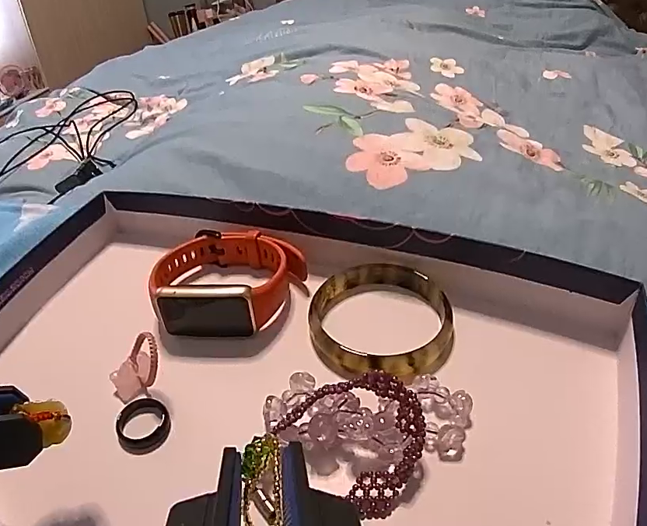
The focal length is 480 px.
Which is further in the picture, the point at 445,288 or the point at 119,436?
the point at 445,288

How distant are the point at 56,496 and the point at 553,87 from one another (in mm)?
933

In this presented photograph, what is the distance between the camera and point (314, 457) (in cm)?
15.5

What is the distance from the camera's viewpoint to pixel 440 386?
0.174 m

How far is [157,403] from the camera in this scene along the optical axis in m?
0.173

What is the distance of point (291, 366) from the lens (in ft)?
0.621

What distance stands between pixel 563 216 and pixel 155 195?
0.333 m

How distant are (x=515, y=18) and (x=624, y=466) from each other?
5.043 feet

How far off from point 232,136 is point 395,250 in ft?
1.118

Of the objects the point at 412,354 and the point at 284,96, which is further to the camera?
the point at 284,96

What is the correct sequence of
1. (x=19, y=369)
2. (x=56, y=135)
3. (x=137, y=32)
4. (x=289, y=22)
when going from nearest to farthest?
(x=19, y=369) < (x=56, y=135) < (x=289, y=22) < (x=137, y=32)

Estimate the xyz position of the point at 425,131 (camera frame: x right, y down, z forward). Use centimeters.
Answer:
(11.1, -14.2, 49.2)

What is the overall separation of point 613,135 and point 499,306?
623mm

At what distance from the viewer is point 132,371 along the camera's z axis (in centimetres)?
18.3

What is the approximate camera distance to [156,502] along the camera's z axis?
0.468ft

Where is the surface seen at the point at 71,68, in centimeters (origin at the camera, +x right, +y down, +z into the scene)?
(-127.7, -109.8, 215.5)

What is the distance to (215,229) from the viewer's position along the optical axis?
0.250 m

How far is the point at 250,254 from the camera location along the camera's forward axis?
0.237 m

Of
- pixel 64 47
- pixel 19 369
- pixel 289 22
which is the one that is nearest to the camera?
pixel 19 369

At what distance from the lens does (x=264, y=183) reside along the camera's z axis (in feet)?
1.457

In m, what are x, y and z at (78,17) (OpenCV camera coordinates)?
(-1.233, -1.390, 2.089)

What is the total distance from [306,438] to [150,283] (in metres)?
0.103

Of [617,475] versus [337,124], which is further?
[337,124]
